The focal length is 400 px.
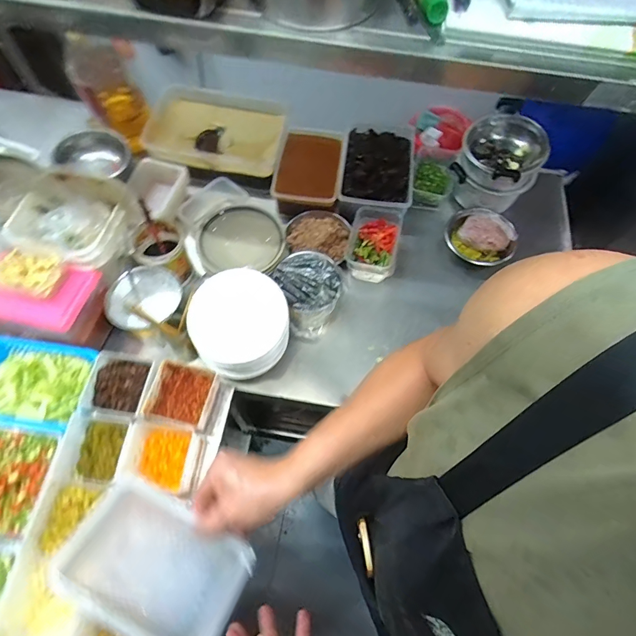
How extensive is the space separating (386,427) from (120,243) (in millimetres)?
701

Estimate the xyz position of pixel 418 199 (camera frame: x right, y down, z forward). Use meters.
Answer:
(0.277, -0.325, 1.105)

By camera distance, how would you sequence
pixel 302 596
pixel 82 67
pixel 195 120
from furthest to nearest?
pixel 302 596 > pixel 195 120 > pixel 82 67

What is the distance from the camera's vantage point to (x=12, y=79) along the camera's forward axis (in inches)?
67.53

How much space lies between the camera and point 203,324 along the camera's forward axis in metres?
0.785

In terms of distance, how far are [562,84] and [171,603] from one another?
704 millimetres

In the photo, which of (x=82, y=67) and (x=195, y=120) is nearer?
(x=82, y=67)

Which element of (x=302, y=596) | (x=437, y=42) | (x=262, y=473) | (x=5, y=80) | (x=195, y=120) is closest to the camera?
(x=437, y=42)

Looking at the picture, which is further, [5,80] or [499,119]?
[5,80]

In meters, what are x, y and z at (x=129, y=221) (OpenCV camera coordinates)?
(-0.417, -0.214, 0.892)

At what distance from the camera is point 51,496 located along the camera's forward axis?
69.0 centimetres

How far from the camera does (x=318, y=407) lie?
884 millimetres

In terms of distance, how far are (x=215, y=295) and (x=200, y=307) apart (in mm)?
37

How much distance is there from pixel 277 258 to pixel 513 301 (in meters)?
0.699

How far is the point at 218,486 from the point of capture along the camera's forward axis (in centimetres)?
46.6

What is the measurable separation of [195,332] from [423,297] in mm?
564

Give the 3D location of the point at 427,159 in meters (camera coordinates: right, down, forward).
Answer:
(0.303, -0.442, 1.121)

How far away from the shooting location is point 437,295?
104.4cm

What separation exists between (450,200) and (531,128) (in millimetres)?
243

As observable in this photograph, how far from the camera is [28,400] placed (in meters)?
0.771

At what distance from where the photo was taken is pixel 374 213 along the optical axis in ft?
3.294

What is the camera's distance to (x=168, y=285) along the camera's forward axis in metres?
0.924

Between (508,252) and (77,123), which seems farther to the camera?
(77,123)
